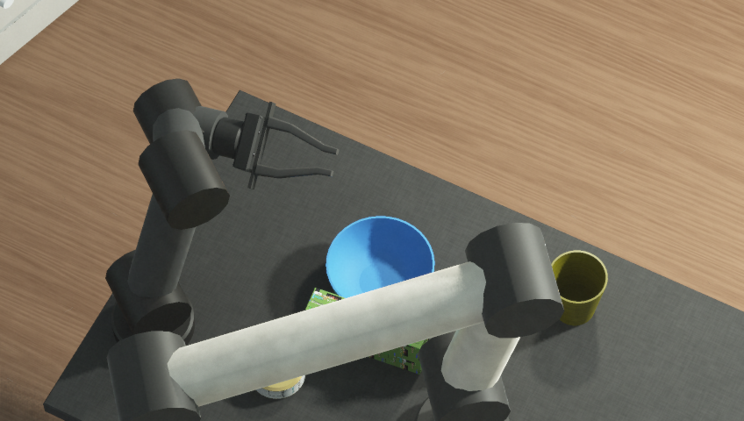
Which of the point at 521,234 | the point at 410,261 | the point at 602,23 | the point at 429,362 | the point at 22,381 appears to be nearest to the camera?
the point at 521,234

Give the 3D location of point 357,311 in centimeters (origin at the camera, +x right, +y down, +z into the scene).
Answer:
(-1.9, 13.6, 379.7)

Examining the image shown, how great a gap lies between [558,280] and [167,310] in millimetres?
600

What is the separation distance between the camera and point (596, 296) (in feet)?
13.844

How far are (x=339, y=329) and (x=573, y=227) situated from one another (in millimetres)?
1394

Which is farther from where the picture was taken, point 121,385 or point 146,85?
point 146,85

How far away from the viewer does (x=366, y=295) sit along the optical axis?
3816mm

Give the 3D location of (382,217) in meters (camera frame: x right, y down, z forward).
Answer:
(0.017, 0.010, 4.332)

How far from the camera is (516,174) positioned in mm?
5175

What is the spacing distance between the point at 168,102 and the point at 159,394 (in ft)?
1.851

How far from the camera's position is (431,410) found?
420.5 cm

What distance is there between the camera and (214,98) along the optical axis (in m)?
5.260

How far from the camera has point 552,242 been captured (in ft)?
14.368

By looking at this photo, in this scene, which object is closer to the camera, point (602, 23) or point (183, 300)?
point (183, 300)

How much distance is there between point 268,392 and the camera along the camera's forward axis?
423.4 centimetres

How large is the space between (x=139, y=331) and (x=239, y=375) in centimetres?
41.9

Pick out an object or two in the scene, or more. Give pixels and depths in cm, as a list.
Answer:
- bowl (376,255): 436.4 cm

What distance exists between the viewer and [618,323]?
4311 millimetres
